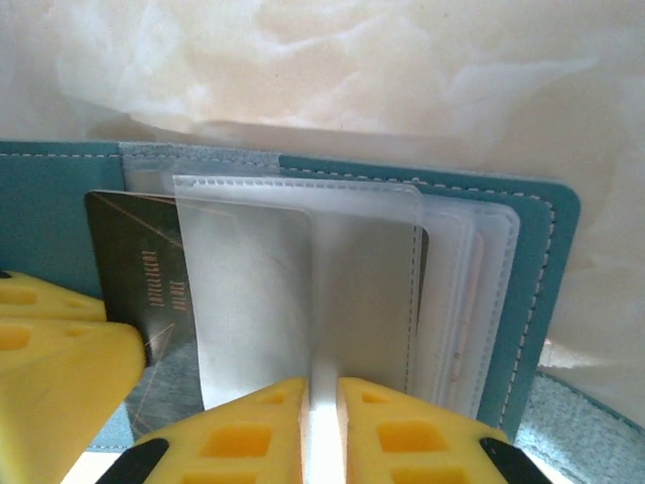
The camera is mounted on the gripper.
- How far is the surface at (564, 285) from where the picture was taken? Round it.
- Looks like 8 cm.
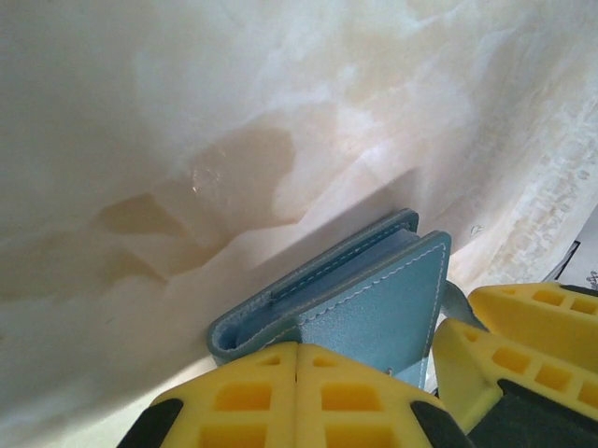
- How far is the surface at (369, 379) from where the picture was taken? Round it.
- Looks like 7 cm.
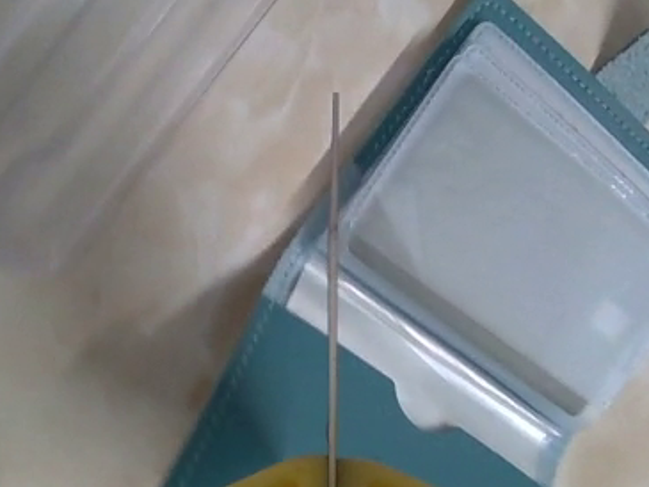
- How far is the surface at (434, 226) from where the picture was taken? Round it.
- Looks like 18 cm.
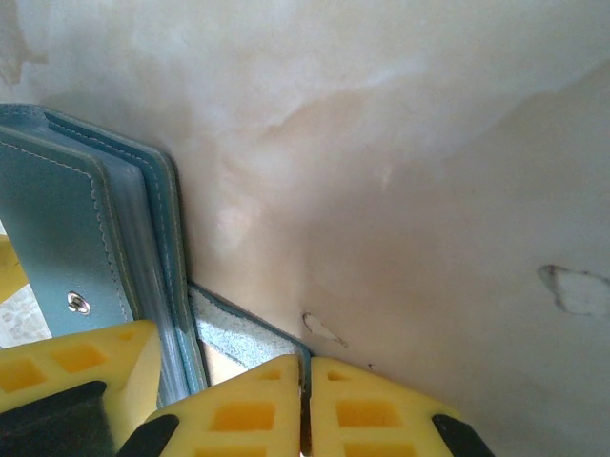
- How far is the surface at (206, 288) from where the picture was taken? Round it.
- Looks like 11 cm.
